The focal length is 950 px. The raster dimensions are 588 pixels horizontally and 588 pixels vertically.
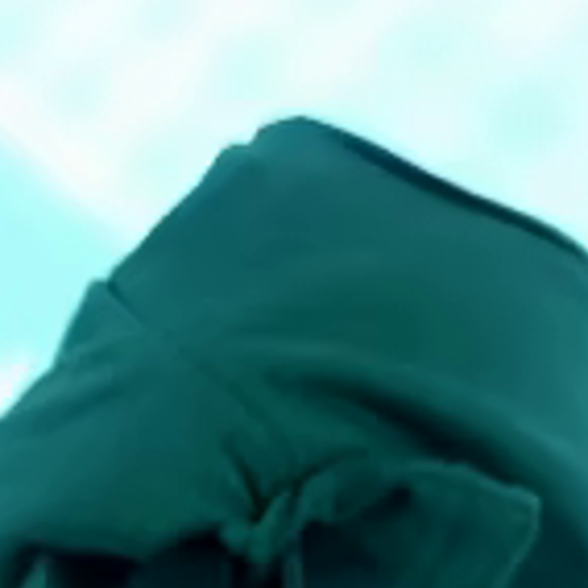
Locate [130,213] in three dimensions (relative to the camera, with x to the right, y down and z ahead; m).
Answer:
(-0.099, -0.049, 0.575)

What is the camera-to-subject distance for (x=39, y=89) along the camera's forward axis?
62.3 centimetres

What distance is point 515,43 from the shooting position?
0.550m

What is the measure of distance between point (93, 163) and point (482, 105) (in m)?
0.237

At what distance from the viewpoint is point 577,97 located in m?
0.526

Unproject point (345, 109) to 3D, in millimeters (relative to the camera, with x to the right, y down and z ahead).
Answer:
(30, -107, 561)

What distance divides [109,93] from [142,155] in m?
0.054

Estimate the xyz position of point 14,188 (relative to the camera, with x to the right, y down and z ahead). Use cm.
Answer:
(-17.8, -6.7, 60.2)

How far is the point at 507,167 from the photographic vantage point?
0.522 metres

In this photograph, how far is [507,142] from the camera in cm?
52.7

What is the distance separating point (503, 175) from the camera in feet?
1.710

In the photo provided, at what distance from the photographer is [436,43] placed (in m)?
0.562

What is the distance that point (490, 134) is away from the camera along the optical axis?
53.1 centimetres

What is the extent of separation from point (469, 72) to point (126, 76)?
0.704 feet

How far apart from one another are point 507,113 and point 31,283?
0.971 feet

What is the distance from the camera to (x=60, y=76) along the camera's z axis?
0.622m

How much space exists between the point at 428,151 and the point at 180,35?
18.4 centimetres

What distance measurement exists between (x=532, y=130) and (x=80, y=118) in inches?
10.92
